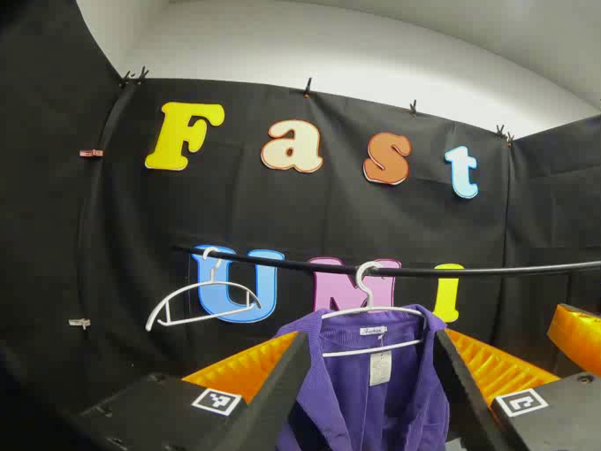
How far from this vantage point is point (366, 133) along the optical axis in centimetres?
109.8

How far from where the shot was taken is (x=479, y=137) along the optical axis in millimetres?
1136

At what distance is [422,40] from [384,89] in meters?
0.769

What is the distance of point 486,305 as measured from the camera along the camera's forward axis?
1.035 metres

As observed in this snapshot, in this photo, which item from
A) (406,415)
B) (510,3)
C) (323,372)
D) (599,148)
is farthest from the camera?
(510,3)

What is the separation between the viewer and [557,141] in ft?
2.466

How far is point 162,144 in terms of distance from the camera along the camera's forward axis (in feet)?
3.353

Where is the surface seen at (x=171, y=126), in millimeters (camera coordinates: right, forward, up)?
(-565, 1035, 440)

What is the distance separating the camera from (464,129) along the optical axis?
114.0 centimetres

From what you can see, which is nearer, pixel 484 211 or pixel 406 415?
pixel 406 415

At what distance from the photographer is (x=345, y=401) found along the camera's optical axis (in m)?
0.485

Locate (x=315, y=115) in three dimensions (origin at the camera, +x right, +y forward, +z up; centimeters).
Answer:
(4.7, 109.6, 51.6)

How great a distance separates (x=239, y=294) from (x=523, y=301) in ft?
3.930

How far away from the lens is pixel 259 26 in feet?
5.018

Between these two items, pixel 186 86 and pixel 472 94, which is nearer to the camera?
pixel 186 86

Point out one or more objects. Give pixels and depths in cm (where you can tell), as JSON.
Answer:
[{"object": "empty white hanger", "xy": [201, 306]}, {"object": "purple garment", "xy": [375, 410], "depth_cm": 48.7}, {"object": "black rail", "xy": [427, 272], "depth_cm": 42.6}]

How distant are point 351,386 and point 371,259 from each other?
0.614 m

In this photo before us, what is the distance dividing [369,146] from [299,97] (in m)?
0.394
